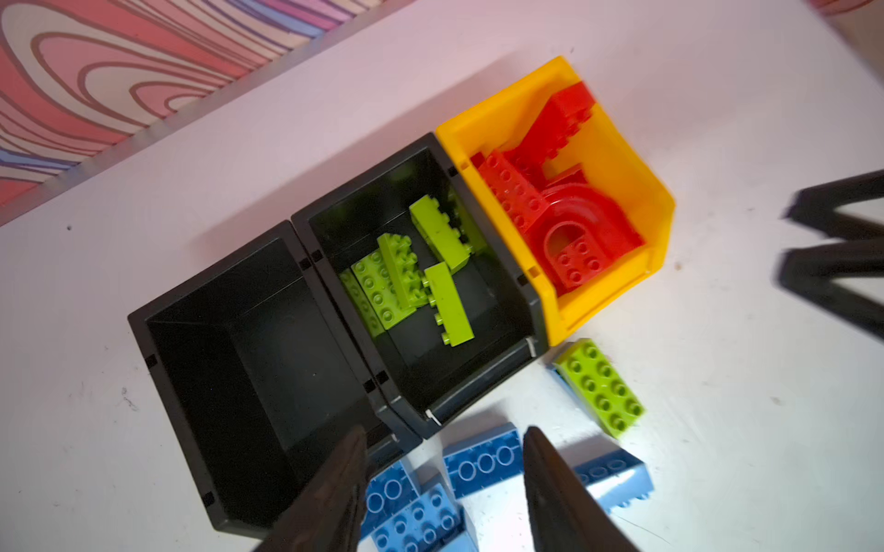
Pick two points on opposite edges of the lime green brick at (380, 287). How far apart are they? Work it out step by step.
Physical size ≈ 6.3 cm
Edge pixels: (362, 258), (401, 320)
Apparent size = √((401 − 362)² + (320 − 258)²) = 73 px
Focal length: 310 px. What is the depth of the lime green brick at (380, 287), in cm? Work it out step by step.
Distance from the camera = focal length × physical size ÷ apparent size = 310 × 6.3 ÷ 73 = 26.8 cm
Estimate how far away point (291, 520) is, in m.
0.062
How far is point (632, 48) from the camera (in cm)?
34.4
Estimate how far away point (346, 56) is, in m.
0.339
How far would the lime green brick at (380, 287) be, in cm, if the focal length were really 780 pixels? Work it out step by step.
Distance from the camera = focal length × physical size ÷ apparent size = 780 × 6.3 ÷ 73 = 67.3 cm
